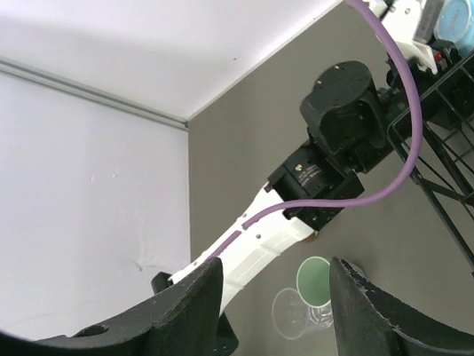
In a top-bottom mirrored copy of this photo, which side shows the light blue mug @ column 466, row 21, right or left?
Right
Relative to the light blue mug @ column 466, row 21, is a rightward gripper move in the camera view a move toward or away from it?
Toward
